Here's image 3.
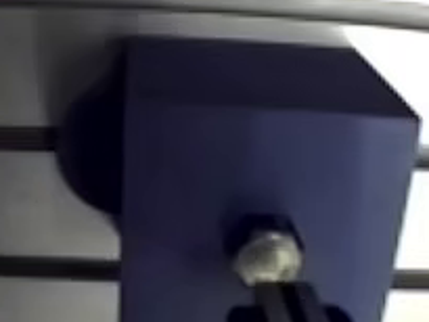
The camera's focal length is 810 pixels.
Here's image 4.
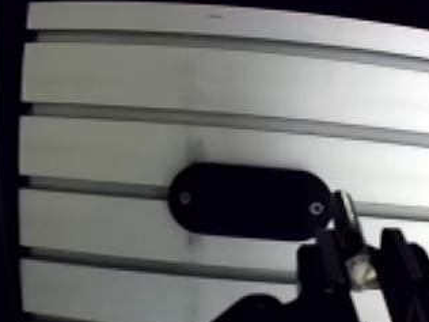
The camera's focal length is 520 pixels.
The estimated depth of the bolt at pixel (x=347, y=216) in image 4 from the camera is 185 millimeters.
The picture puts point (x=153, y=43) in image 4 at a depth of 334 millimeters.
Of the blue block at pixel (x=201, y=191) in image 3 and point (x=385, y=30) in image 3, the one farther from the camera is point (x=385, y=30) in image 3.
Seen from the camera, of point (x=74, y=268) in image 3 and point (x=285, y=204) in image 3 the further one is point (x=74, y=268) in image 3.
